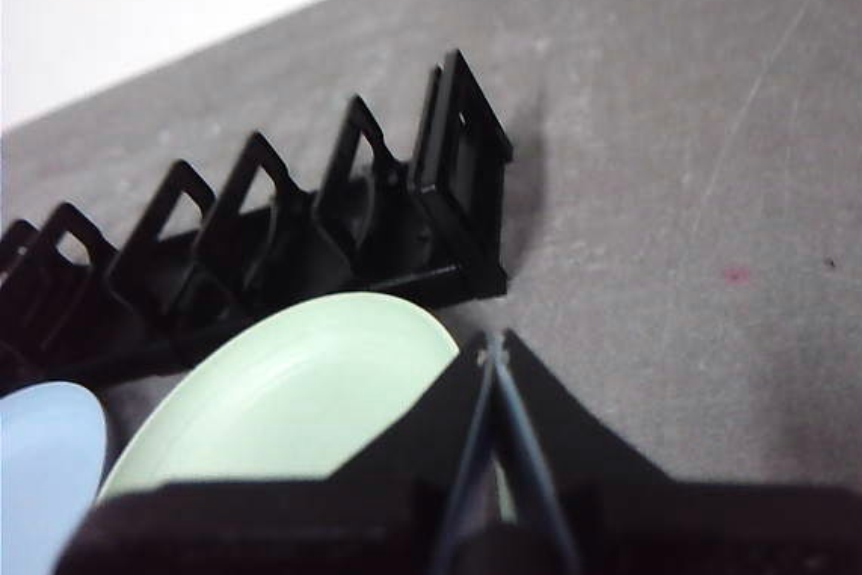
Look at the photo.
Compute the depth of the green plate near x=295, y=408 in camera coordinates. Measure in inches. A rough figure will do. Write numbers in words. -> fourteen inches
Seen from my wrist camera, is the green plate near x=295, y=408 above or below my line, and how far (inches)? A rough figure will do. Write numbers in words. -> six inches down
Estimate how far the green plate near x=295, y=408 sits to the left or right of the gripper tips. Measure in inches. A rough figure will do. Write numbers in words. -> four inches left
